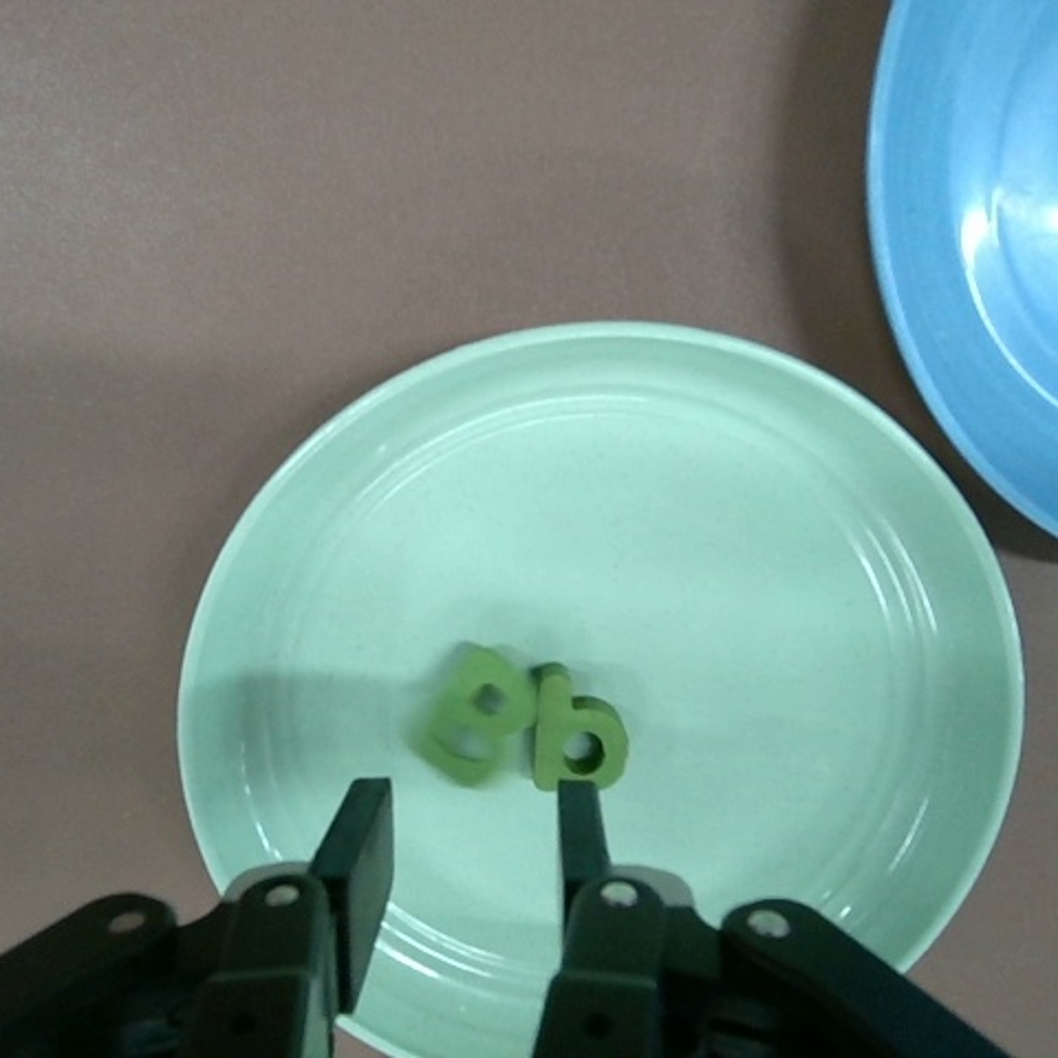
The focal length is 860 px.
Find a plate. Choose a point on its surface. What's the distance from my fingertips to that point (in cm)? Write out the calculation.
Where the fingertips would meet: pixel (471, 861), depth ≈ 16.4 cm
Plate: pixel (666, 512), depth ≈ 21.0 cm
Ahead = object depth - fingertip depth = 21.0 - 16.4 = 4.6 cm
Right of the fingertips ≈ 4.5 cm
Down from the fingertips ≈ -6.9 cm
Straight-line distance = √(ahead² + right² + down²) = √(4.6² + 4.5² + (-6.9)²) = 9.4 cm
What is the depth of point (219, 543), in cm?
21.4
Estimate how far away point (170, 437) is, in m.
0.208
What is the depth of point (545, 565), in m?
0.213
